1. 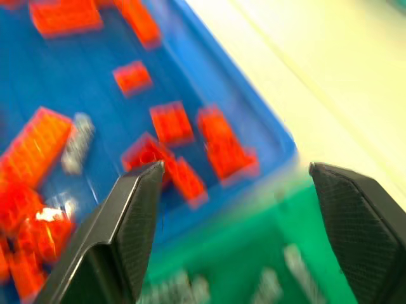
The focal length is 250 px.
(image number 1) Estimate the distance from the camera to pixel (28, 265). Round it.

7 inches

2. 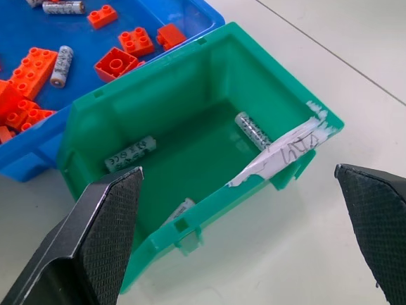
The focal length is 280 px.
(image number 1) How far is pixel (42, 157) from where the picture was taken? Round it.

8 inches

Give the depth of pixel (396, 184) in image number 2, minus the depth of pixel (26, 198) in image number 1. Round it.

-4 inches

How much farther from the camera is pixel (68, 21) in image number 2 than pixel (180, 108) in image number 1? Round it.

4 inches

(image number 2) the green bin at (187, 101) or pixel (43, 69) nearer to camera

the green bin at (187, 101)

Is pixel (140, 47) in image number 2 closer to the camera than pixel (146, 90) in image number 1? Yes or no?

no

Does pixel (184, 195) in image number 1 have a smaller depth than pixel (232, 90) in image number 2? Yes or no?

yes

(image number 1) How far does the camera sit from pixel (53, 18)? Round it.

10 inches

